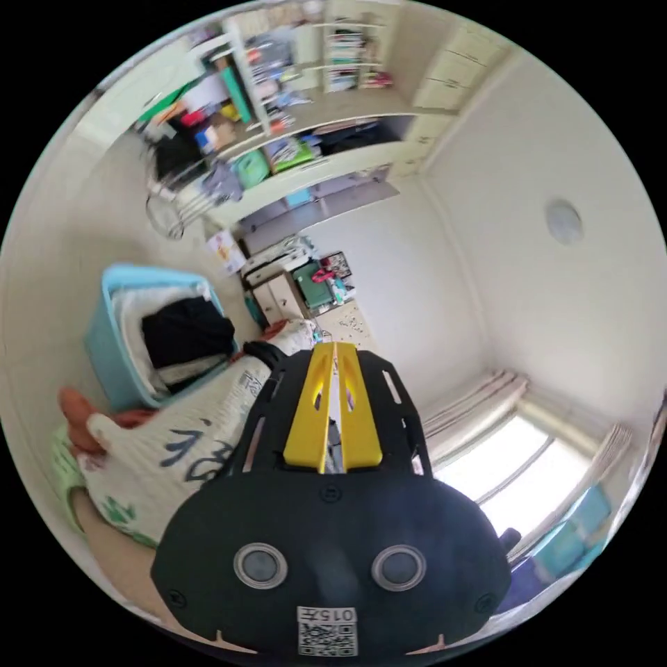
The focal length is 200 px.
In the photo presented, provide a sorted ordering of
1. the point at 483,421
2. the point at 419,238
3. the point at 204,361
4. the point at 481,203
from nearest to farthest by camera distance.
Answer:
1. the point at 204,361
2. the point at 481,203
3. the point at 483,421
4. the point at 419,238

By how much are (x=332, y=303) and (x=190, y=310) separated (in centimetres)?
188.8

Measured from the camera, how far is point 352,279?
2.39 meters

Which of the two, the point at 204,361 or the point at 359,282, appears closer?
the point at 204,361

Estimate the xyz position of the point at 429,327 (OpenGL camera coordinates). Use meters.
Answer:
(1.332, 0.173, -2.573)

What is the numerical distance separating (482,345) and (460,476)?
6.718 feet

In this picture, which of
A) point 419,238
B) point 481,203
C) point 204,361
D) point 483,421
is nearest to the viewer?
point 204,361

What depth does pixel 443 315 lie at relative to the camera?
8.372 ft

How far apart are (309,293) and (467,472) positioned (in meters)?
2.80

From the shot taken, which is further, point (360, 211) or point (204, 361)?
point (360, 211)

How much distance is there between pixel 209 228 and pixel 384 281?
82.18 inches

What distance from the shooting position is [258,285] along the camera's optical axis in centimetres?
181.0

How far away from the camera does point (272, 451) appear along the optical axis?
0.201 feet

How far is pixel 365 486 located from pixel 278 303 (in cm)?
187.5

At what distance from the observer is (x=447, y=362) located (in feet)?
8.83

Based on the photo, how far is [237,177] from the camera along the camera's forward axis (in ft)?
2.62

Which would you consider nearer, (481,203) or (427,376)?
(481,203)

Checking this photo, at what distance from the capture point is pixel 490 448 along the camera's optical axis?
5.748 ft

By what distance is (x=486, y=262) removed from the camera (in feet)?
6.66

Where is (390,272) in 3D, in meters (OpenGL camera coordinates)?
(0.709, 0.882, -2.395)

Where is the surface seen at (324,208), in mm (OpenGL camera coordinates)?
(-137, 1650, -2137)

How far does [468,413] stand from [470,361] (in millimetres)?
947

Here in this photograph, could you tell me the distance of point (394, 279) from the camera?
2.42 metres
